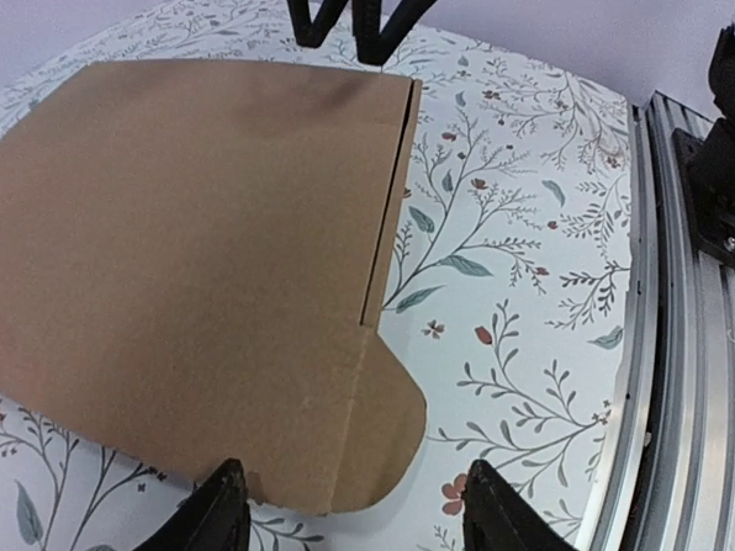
Out of the spot at pixel <591, 435> and the spot at pixel <456, 37>, the one further from the camera is the spot at pixel <456, 37>.
By my estimate, the spot at pixel <148, 470> is 15.0 cm from the camera.
Relative to the camera, the spot at pixel <257, 271> sits at a depth of 13.8 cm.
